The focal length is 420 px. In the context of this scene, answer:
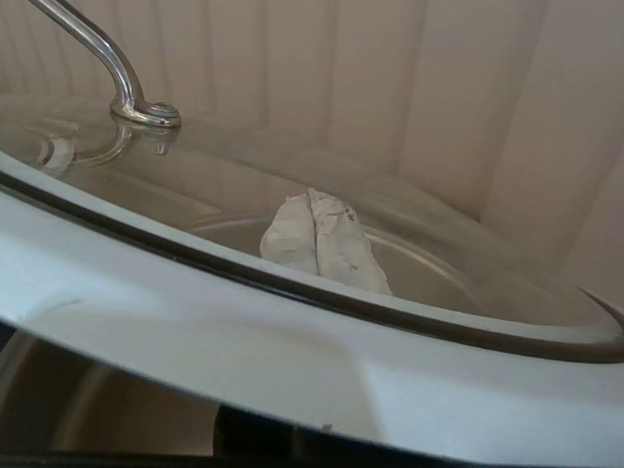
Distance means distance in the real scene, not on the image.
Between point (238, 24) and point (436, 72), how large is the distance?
0.688ft

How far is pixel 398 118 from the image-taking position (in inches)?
15.02

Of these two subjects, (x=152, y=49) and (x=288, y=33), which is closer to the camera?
(x=288, y=33)

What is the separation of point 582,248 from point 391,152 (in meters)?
0.17

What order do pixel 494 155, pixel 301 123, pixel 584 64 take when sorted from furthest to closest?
pixel 301 123 → pixel 494 155 → pixel 584 64

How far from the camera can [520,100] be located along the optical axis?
324 mm

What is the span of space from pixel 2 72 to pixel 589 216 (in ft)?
3.04

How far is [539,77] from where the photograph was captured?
31.0 cm

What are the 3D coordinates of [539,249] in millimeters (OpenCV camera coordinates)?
(192, 14, 370)

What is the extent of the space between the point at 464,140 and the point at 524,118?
0.05 metres

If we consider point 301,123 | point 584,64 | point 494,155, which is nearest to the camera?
point 584,64

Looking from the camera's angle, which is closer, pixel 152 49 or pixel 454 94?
pixel 454 94

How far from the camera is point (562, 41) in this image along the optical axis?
29.3 cm

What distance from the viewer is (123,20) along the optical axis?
499 mm

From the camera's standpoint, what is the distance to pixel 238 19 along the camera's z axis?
417 millimetres

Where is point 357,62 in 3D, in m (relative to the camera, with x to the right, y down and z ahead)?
(0.039, -0.153, 0.377)

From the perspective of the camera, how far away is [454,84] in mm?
343

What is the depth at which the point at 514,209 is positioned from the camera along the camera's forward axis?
0.36 meters

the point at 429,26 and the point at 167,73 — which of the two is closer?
the point at 429,26

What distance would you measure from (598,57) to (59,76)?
69.8cm

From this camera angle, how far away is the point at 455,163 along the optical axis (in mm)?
373

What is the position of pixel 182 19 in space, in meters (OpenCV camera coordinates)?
(-0.146, -0.241, 0.453)

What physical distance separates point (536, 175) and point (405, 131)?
0.11 m
